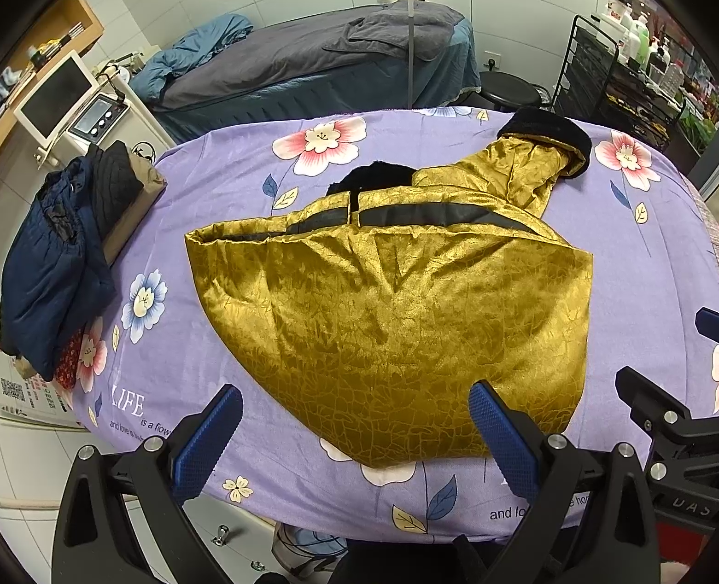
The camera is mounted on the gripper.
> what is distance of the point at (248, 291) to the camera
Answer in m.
Approx. 0.309 metres
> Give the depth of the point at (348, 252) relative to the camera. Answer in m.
Approx. 0.226 metres
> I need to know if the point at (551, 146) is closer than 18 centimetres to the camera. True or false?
False
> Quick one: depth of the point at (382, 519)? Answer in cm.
Approx. 23.7 centimetres
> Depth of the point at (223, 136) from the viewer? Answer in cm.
Approx. 52.3 centimetres
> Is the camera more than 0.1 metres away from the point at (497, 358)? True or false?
True
